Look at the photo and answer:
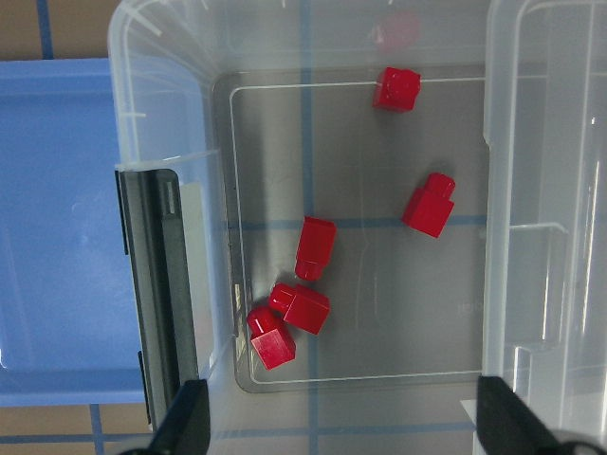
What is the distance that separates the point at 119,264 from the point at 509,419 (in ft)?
1.341

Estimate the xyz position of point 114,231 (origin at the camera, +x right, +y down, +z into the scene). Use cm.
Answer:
(-19.4, 0.5, 43.9)

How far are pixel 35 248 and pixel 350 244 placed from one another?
318mm

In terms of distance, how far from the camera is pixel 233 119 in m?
0.418

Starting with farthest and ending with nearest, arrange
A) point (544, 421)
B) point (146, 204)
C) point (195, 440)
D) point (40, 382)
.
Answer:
1. point (40, 382)
2. point (544, 421)
3. point (146, 204)
4. point (195, 440)

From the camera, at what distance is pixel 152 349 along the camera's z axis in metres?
0.276

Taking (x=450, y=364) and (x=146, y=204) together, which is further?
(x=450, y=364)

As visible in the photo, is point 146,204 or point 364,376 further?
point 364,376

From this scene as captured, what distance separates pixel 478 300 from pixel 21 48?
1.673 ft

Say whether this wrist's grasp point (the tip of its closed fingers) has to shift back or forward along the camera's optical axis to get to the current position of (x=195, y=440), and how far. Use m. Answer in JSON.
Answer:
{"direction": "back", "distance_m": 0.031}

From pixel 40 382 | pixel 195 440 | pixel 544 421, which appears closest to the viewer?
pixel 195 440

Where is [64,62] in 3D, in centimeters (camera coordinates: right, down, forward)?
(-21.8, -14.8, 39.3)

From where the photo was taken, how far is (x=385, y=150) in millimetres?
427

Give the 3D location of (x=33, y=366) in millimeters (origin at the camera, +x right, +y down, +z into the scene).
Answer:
(-293, 149, 467)

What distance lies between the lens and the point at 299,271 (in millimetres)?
422

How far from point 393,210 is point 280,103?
0.152 m

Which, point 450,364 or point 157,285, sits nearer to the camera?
point 157,285

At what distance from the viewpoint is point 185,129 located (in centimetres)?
34.1

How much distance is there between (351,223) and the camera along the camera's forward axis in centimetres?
44.1

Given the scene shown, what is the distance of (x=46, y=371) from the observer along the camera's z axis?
46.8 cm

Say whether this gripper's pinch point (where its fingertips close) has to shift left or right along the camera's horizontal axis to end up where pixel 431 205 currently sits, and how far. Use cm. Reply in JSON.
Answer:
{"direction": "right", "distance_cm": 10.3}

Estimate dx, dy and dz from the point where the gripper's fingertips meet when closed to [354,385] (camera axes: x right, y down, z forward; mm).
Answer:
(39, 114, 317)

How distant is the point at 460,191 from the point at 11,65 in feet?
1.430

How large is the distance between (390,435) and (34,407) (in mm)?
393

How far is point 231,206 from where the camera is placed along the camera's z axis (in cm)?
43.4

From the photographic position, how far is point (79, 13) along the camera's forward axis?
400 millimetres

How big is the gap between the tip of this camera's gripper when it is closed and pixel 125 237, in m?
0.177
